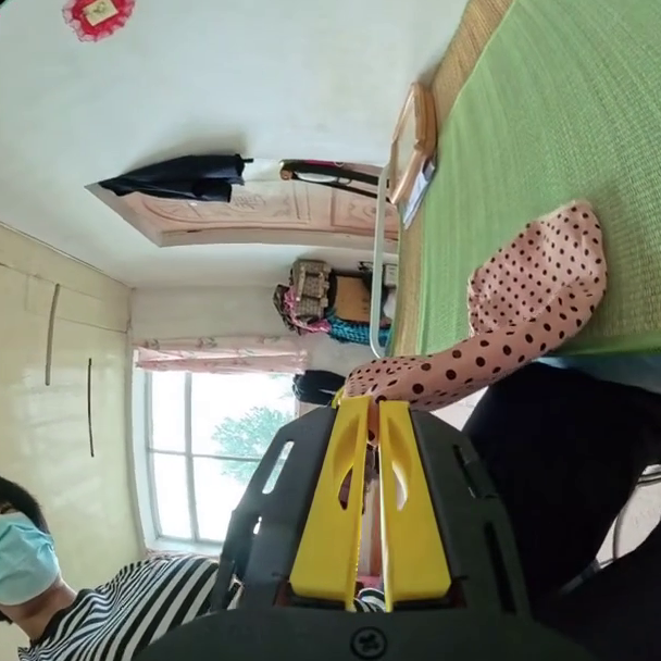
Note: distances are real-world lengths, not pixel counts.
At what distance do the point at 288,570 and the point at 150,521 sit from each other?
4.396m

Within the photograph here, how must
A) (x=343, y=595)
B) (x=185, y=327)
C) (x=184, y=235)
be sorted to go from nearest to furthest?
1. (x=343, y=595)
2. (x=184, y=235)
3. (x=185, y=327)

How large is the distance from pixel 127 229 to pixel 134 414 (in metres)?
2.163

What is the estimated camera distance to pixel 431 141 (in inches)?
28.71

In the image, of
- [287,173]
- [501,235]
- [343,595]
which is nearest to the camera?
[343,595]

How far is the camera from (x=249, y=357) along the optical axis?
117.39 inches

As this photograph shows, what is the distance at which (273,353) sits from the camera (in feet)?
9.636

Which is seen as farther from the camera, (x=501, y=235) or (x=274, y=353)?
(x=274, y=353)

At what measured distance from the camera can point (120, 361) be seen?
10.021ft

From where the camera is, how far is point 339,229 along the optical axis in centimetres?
213.7

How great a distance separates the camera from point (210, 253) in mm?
2402

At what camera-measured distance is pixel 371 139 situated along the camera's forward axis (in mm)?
1133

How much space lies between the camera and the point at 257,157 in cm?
128.1

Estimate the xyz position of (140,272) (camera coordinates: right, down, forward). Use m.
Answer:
(-1.833, -0.647, 2.745)

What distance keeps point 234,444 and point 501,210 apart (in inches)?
130.55

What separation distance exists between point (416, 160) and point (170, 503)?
13.508 ft

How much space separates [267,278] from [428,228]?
229.8 centimetres

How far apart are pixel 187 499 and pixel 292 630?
13.187 feet

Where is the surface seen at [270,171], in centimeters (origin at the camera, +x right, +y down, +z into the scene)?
(-31.6, -81.7, 149.4)

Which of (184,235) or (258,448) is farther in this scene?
(258,448)

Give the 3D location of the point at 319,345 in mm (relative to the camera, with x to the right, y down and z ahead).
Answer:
(-109, 136, 2958)

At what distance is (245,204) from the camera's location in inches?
73.13
